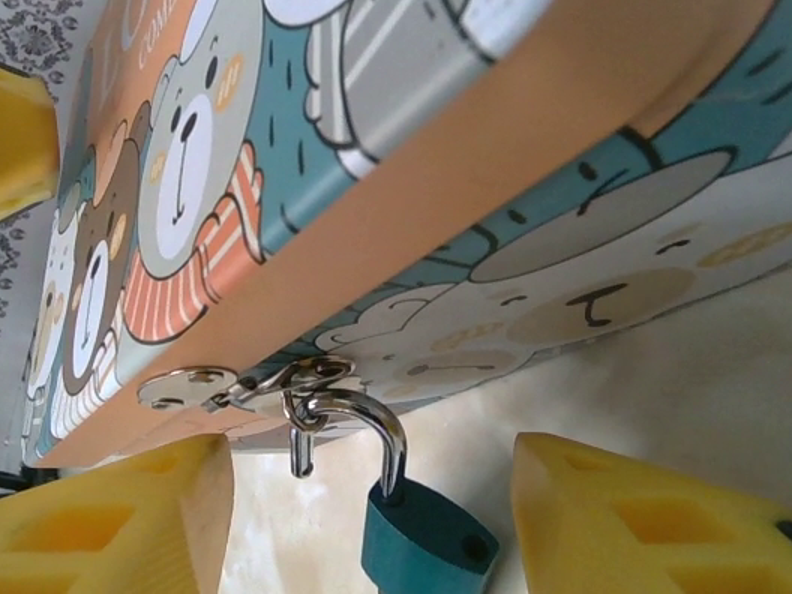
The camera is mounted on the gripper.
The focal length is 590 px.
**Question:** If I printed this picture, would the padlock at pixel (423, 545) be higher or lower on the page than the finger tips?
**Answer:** lower

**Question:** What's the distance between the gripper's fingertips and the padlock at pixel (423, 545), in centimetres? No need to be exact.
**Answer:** 2 cm

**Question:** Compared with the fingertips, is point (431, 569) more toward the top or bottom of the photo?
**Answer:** bottom

